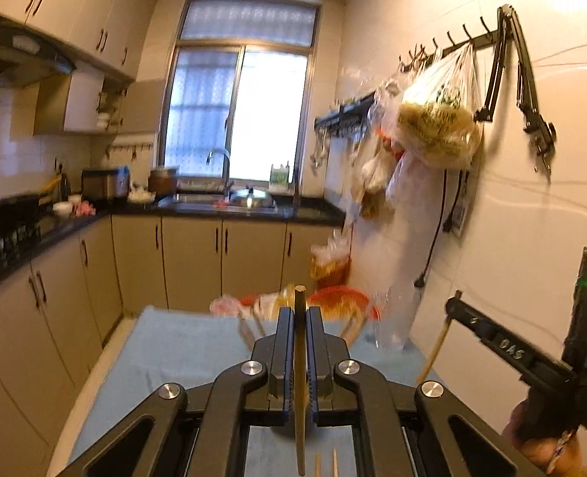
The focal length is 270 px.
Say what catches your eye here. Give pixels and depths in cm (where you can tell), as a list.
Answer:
- table [172, 356]: 47.5 cm
- chopstick [300, 391]

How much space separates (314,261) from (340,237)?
20.0cm

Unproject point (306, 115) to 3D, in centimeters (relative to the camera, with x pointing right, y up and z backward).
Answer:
(9.2, 94.1, -189.4)

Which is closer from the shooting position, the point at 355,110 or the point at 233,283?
the point at 355,110

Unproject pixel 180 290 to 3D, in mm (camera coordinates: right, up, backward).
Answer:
(-711, -319, -1551)

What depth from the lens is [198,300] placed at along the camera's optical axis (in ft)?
5.225

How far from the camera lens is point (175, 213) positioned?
1.406 metres

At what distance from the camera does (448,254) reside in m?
0.674

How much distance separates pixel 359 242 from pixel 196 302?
1.065 m

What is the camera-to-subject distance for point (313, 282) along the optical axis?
1.650 metres

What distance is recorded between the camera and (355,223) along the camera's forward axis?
138.7 centimetres

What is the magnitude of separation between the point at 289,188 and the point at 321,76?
3.078 feet

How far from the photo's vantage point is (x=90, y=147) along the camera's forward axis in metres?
1.603

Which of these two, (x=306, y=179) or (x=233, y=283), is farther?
(x=306, y=179)

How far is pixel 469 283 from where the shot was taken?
579 mm

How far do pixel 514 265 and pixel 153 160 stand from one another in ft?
7.070

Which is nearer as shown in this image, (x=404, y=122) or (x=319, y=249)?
(x=404, y=122)

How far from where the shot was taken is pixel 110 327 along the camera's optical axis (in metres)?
1.329
